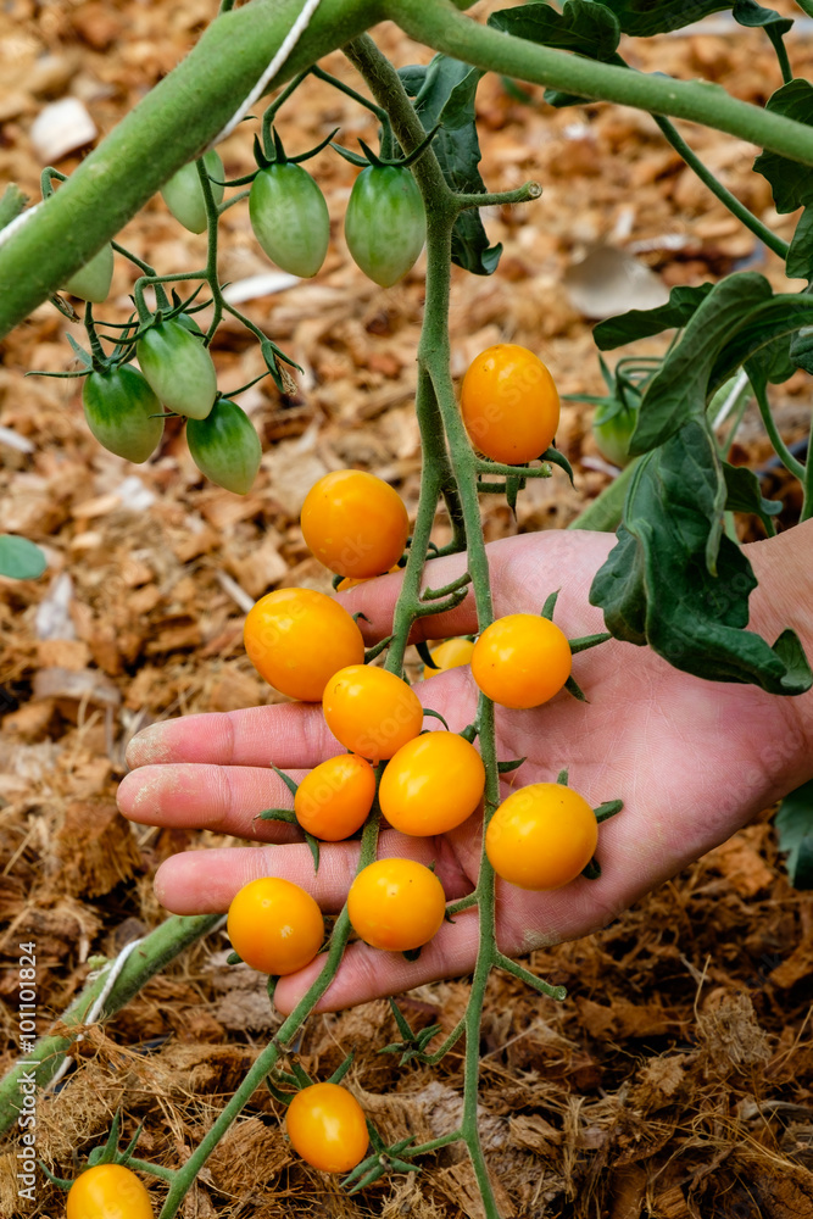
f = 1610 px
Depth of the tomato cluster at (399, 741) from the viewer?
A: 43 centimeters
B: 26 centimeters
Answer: A: 43 centimeters
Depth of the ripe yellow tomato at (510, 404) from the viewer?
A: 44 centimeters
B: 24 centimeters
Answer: A: 44 centimeters
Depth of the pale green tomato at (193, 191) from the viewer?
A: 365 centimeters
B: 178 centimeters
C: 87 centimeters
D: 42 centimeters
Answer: D: 42 centimeters
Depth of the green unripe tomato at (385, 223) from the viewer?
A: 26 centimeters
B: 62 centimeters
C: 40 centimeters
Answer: C: 40 centimeters
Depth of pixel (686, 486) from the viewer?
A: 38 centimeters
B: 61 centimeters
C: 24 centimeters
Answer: A: 38 centimeters
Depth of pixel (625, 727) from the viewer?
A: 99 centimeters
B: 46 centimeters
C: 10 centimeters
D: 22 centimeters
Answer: B: 46 centimeters
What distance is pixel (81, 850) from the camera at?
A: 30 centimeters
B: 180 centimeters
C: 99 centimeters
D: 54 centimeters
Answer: D: 54 centimeters
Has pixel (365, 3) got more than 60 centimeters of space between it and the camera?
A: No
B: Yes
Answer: A: No
